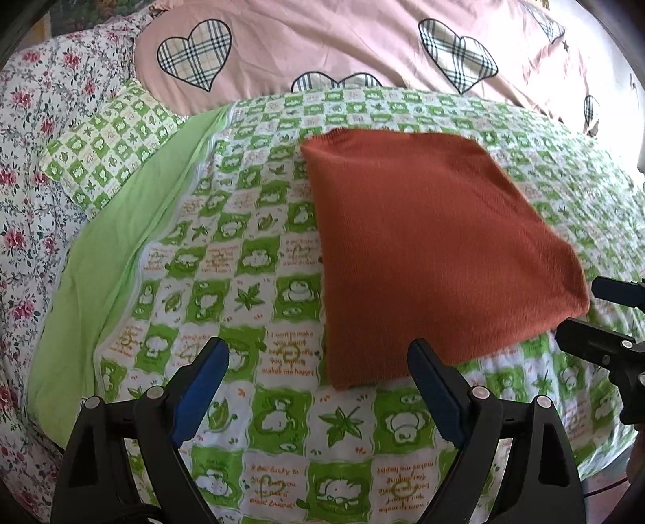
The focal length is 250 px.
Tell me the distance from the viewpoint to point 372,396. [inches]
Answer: Point 372,396 sits about 5.6 inches away.
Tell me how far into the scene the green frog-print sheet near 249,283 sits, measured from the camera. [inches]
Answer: 8.4 inches or so.
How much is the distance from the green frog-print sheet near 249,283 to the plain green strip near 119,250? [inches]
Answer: They're about 8.7 inches apart.
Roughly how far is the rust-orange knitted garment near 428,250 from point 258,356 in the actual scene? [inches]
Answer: It comes to 5.6 inches.
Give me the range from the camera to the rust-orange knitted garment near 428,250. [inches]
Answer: About 6.7 inches from the camera.
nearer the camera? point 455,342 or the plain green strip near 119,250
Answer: That would be point 455,342.
